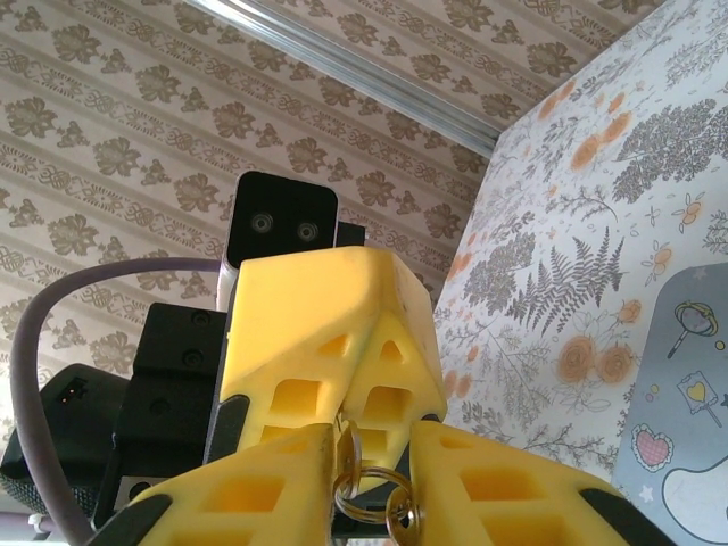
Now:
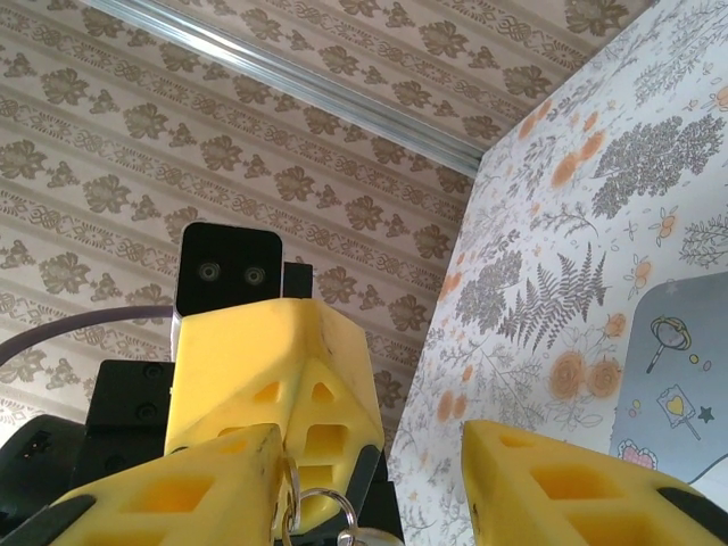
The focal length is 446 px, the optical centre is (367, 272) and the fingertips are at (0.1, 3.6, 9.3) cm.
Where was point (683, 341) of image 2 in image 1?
[709, 327]
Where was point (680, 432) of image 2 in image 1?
[700, 419]
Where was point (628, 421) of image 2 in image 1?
[644, 405]
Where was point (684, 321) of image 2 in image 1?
[711, 306]
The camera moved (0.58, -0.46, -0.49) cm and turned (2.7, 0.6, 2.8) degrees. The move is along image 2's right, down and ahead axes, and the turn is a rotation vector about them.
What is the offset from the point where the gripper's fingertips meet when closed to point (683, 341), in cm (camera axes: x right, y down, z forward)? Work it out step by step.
In image 1: (709, 327)
Lens distortion: small
With the camera's turn undone = (709, 327) rotated by (-2.7, -0.6, -2.8) degrees = (706, 331)
Disparity in x = 706 − 683 = 23 px
Pixels from centre = 706 − 367 = 339 px
Depth = (focal length × move right − pixels from centre × move ahead) / disparity = (446 × 0.58 − 339 × (-0.49)) / 23 = (258.68 − (-166.11)) / 23 = 424.79 / 23 = 18.5 cm
Right of the camera ≈ 13.3 cm
Down from the camera ≈ 2.9 cm
From the fingertips = (right, down, depth) − fingertips = (13.3, 2.9, 18.5) − (0.1, 3.6, 9.3) = (13.2, -0.7, 9.2) cm
Between the fingers? no
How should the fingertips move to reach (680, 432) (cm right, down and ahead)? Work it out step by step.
In image 1: (700, 419)
Lens distortion: small
With the camera's turn undone = (700, 419) rotated by (-2.7, -0.6, -2.8) degrees = (705, 425)
Disparity in x = 705 − 680 = 25 px
Pixels from centre = 705 − 367 = 338 px
Depth = (focal length × move right − pixels from centre × move ahead) / disparity = (446 × 0.58 − 338 × (-0.49)) / 25 = (258.68 − (-165.62)) / 25 = 424.3 / 25 = 17.0 cm
Right of the camera ≈ 12.1 cm
Down from the camera ≈ 6.2 cm
From the fingertips = (right, down, depth) − fingertips = (12.1, 6.2, 17.0) − (0.1, 3.6, 9.3) = (12.0, 2.6, 7.7) cm
Between the fingers? no
